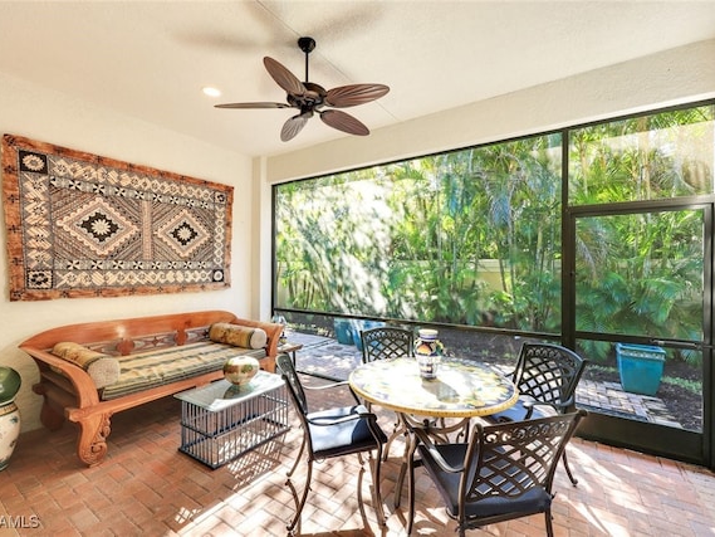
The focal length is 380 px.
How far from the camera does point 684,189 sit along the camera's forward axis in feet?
9.20

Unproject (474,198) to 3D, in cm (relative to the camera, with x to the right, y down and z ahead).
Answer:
(110, -66, 363)

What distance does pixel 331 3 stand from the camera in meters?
2.27

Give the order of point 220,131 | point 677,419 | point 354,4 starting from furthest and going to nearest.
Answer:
1. point 220,131
2. point 677,419
3. point 354,4

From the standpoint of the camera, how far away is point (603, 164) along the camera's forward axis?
10.1ft

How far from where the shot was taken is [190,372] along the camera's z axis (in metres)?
3.27

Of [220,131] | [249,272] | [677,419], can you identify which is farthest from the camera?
[249,272]

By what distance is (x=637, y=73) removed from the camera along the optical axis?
111 inches

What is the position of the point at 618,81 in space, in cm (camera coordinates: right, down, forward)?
(194, -139, 287)

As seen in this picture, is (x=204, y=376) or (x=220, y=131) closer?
(x=204, y=376)

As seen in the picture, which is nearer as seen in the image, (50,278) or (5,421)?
(5,421)

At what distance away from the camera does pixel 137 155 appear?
377cm

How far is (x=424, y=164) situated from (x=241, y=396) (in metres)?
2.76

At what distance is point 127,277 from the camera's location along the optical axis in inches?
145

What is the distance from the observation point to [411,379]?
2.38 meters

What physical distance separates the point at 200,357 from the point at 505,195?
3.16 m

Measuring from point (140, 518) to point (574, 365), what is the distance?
2833 mm

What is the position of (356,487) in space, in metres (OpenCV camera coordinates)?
(-0.01, 1.40, 2.46)

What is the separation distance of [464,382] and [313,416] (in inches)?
37.4

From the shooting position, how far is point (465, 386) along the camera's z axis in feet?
7.48

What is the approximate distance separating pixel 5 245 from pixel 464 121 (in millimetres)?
3939

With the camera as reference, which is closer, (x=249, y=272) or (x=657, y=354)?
(x=657, y=354)

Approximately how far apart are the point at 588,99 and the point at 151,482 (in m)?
4.15
